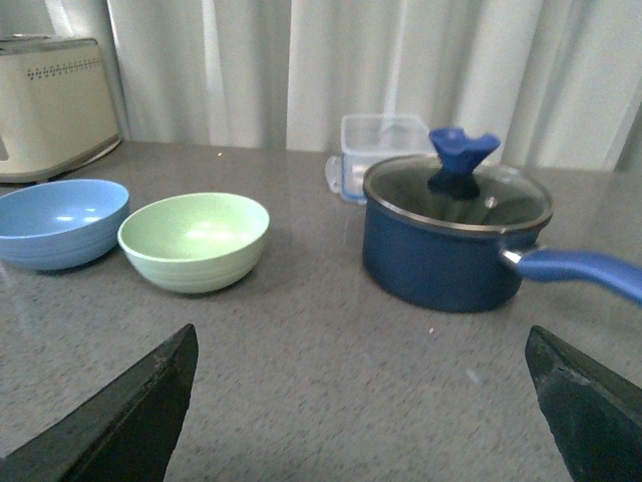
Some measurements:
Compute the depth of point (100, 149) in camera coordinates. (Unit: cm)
The depth is 68.2 centimetres.

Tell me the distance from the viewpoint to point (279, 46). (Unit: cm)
Looks like 67.1 centimetres.

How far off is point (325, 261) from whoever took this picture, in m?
It's roughly 0.415 metres from the lens.

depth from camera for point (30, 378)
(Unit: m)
Depth: 0.277 metres.

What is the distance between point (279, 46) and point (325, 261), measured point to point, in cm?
Approximately 44.3 centimetres.

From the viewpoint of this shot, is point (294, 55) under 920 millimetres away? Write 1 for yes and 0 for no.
1

